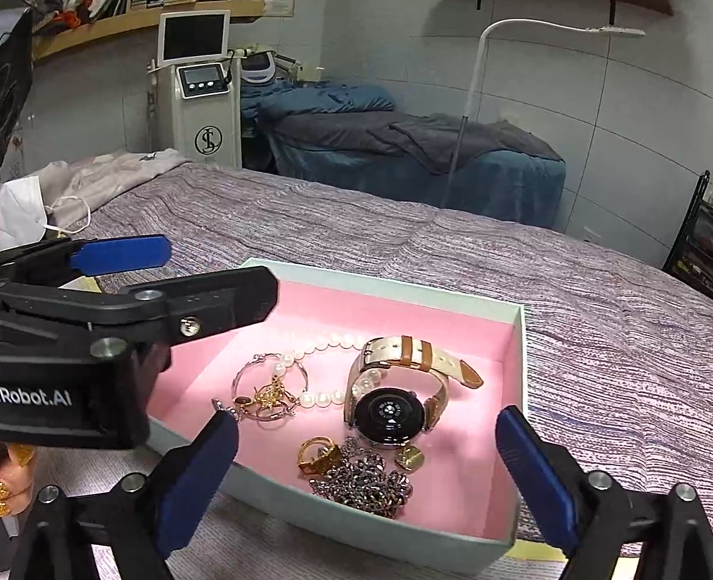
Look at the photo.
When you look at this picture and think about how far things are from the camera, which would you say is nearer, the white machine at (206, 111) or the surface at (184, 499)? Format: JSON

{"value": "surface at (184, 499)"}

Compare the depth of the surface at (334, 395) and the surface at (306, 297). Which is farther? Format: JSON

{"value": "surface at (306, 297)"}

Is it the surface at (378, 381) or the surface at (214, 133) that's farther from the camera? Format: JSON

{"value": "surface at (214, 133)"}

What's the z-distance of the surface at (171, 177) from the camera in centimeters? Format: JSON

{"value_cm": 55.9}

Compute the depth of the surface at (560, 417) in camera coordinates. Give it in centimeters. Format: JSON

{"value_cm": 17.4}

